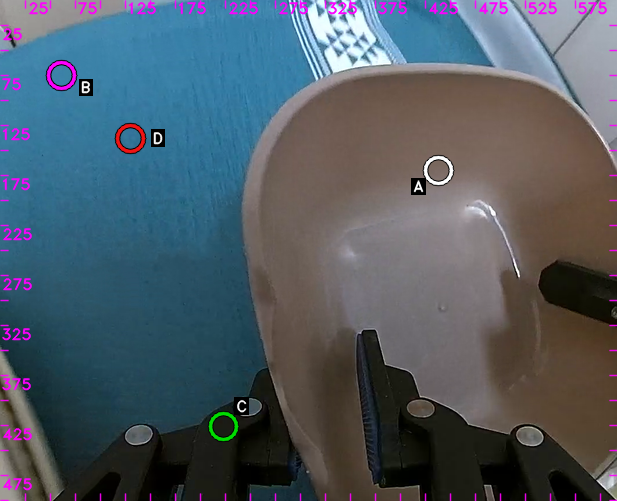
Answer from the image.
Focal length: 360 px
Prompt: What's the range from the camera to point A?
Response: 0.14 metres

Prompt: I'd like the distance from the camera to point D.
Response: 0.14 metres

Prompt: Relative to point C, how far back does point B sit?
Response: 0.08 metres

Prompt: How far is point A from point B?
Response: 0.21 metres

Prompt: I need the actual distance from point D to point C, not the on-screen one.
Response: 0.13 metres

